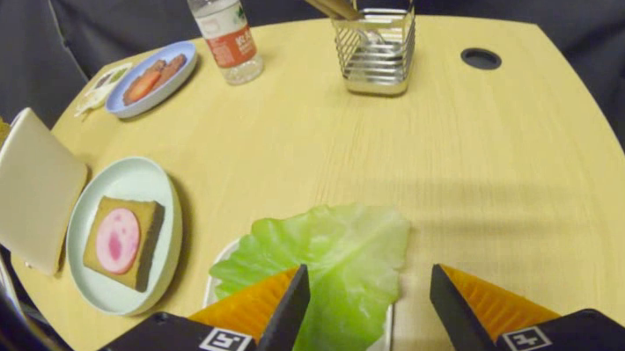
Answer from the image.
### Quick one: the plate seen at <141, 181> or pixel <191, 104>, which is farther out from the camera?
Pixel <191, 104>

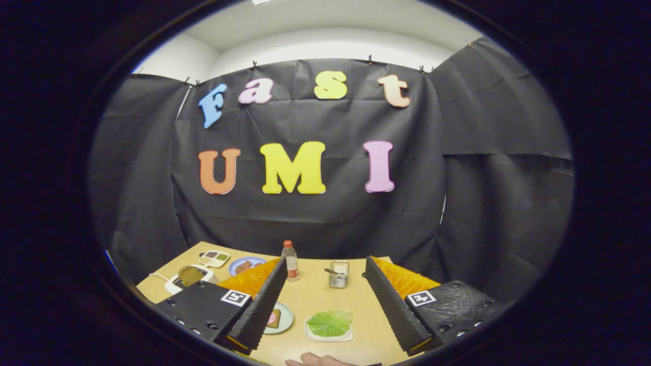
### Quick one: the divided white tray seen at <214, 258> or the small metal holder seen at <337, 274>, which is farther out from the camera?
The divided white tray

